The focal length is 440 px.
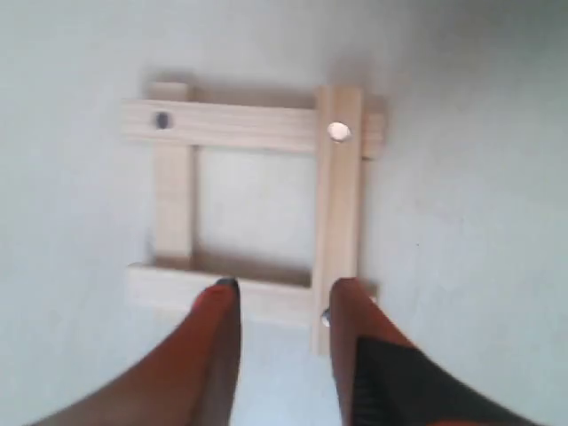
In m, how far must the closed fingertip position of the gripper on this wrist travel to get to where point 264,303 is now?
0.08

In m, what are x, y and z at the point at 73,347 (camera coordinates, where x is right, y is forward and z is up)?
(-0.111, 0.233, -0.081)

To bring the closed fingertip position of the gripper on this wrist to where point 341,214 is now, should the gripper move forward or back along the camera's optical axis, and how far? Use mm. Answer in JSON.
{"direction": "forward", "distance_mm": 63}

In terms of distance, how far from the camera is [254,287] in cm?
19.7

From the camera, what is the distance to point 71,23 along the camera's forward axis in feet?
0.73

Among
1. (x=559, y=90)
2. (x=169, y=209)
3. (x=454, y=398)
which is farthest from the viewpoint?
(x=169, y=209)

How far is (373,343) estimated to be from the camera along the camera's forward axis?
0.08 m

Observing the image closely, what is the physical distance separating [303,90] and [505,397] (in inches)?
6.17

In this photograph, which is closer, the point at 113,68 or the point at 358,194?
the point at 358,194

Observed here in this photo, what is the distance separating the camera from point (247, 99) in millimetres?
202

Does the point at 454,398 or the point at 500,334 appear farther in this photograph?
the point at 500,334

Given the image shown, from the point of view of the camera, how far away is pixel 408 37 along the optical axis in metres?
0.18

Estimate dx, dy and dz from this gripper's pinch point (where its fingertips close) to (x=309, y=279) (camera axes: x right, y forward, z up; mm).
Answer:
(10, 77, -7)

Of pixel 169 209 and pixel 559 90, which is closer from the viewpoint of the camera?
pixel 559 90

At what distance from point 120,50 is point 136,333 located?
0.14 meters

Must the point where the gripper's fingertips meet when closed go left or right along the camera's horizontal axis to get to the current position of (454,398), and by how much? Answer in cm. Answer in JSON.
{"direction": "right", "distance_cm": 2.4}

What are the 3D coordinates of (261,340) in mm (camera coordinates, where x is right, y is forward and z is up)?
(-10, 209, -70)

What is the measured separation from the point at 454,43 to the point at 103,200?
0.18 m

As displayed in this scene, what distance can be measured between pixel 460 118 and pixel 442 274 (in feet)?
0.22

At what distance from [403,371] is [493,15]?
6.24 inches

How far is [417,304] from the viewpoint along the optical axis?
0.627ft

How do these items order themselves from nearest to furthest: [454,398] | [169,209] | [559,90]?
[454,398] < [559,90] < [169,209]

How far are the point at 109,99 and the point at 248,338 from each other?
0.448ft

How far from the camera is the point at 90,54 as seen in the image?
0.22 metres

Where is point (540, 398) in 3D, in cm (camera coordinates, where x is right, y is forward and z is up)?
(10.6, 18.2, -8.5)

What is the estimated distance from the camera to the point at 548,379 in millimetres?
181

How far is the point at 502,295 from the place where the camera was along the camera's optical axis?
0.600 feet
